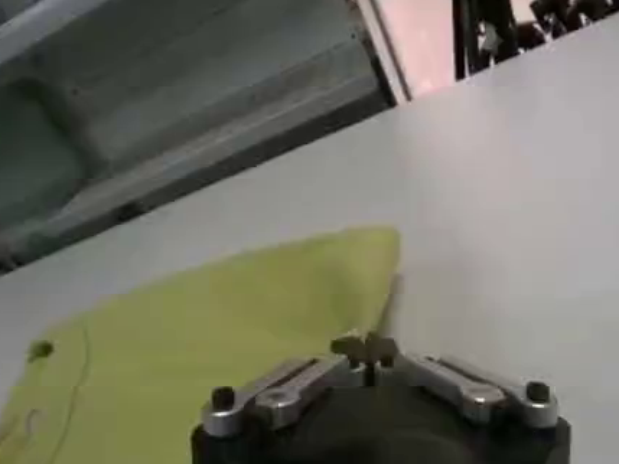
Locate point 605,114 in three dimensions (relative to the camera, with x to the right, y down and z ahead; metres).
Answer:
(0.206, -0.082, 0.316)

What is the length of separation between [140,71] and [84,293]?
1.020 m

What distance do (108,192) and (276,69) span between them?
537 millimetres

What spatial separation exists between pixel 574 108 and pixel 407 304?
0.212m

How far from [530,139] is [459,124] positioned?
0.084 meters

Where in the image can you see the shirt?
[205, 352]

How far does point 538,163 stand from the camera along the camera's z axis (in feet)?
1.004

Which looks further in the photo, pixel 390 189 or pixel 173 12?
pixel 173 12

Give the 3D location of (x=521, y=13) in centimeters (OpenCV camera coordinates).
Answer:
(47.0, -48.4, 102.6)

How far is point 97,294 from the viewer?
49.4 centimetres

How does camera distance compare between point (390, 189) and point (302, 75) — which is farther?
point (302, 75)

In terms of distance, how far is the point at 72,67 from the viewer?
1.391 m

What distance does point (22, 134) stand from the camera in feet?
4.340

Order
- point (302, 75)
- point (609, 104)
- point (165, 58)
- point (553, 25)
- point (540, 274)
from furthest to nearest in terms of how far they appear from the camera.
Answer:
point (165, 58)
point (302, 75)
point (553, 25)
point (609, 104)
point (540, 274)

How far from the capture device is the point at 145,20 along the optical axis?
4.260ft

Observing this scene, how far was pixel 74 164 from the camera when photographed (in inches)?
56.91

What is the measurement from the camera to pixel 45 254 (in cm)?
124.5

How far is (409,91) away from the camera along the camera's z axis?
4.180 feet
